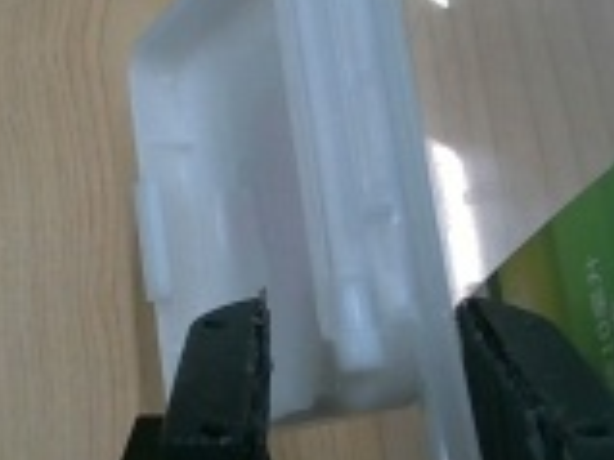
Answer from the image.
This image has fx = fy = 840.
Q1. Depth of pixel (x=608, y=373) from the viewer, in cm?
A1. about 8.5 centimetres

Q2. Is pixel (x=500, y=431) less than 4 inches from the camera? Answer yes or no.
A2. yes

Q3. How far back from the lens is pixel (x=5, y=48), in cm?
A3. about 20.2 centimetres

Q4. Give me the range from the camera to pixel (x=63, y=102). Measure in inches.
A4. about 7.8 inches

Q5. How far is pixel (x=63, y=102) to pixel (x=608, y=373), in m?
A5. about 0.150 metres

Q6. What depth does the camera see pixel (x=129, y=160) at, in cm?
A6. about 19.4 centimetres

